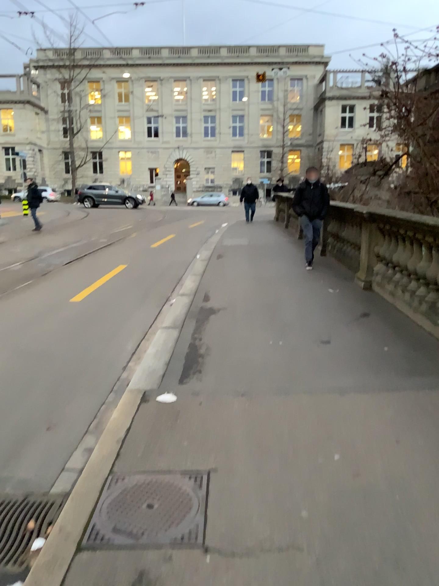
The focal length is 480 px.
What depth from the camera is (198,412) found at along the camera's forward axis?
3.22 meters

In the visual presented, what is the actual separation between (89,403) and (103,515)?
4.75 ft

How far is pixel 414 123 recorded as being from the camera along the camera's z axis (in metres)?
4.33

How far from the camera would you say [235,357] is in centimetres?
421

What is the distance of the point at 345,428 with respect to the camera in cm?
296

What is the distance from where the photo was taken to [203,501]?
7.52 feet

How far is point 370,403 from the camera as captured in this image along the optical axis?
130 inches

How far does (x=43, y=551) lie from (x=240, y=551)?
847 millimetres

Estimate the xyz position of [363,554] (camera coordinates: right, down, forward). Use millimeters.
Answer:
(585, 1078, 1952)

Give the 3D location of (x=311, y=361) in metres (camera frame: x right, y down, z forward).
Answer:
(0.77, 0.63, 4.05)

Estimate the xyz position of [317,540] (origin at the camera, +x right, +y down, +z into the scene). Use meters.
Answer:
(0.42, 1.06, 2.03)

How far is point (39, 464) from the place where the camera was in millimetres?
2816

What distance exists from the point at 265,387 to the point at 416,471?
1315mm

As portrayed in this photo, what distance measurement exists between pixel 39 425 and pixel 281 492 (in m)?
1.78

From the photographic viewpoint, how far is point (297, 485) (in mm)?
2404

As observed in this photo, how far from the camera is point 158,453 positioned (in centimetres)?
271

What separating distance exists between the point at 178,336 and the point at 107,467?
7.36ft
